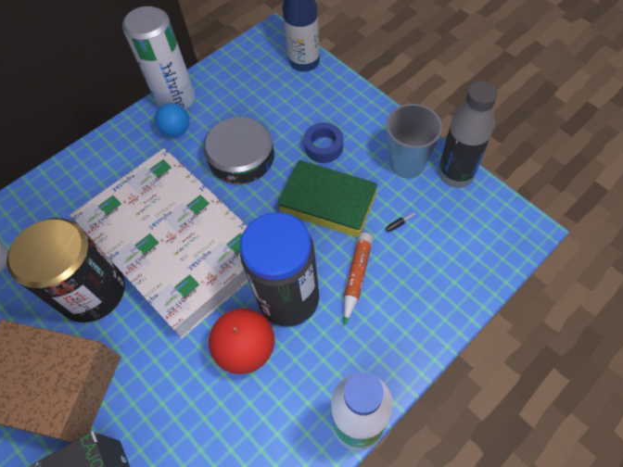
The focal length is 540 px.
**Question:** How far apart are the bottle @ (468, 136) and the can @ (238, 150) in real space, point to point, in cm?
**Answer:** approx. 27.5 cm

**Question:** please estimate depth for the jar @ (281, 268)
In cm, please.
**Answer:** approx. 47.3 cm

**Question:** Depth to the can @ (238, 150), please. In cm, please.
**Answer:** approx. 66.9 cm

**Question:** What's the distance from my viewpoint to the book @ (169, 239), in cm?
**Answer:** approx. 62.0 cm

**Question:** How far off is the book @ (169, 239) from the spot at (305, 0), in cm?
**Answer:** approx. 33.8 cm

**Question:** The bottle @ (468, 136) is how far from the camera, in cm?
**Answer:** approx. 58.0 cm

